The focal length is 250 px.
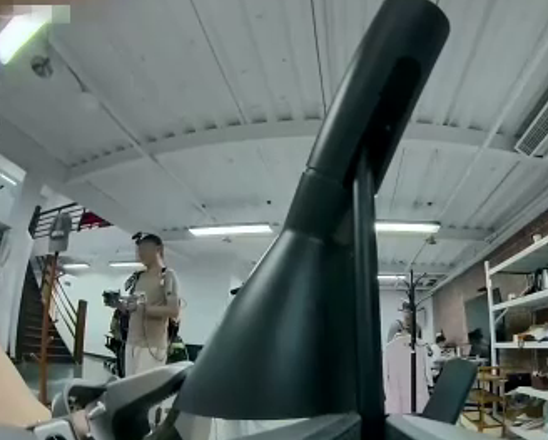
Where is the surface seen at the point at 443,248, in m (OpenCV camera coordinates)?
(2.924, 0.372, 3.767)

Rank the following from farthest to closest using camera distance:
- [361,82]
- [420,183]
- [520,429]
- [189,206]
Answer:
[189,206] > [420,183] > [520,429] > [361,82]

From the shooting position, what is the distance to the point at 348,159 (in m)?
0.13

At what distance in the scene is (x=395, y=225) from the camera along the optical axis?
9.249ft

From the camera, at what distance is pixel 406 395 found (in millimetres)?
1566

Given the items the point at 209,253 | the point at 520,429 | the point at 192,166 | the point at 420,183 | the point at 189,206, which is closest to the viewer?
the point at 520,429

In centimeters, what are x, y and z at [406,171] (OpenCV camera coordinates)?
(138.8, -59.8, 256.2)

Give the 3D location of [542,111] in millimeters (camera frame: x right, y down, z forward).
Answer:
(1747, -968, 1162)

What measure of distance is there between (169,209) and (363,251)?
4424 mm

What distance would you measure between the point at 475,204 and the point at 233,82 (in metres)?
3.11

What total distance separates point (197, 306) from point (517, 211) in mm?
5871

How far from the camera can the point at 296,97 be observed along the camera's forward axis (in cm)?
210.9

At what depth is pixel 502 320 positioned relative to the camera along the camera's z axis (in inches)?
74.14

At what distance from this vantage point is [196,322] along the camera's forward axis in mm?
5013

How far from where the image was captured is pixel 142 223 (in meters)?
4.72

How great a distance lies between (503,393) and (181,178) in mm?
4429

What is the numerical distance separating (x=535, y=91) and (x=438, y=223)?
71.60 inches

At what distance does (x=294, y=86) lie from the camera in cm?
201.0

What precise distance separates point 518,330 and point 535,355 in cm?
36.9

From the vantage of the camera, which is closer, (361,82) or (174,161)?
(361,82)

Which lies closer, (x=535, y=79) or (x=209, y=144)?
(x=535, y=79)

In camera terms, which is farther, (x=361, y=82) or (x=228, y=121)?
(x=228, y=121)

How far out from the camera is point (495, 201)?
2.51 m
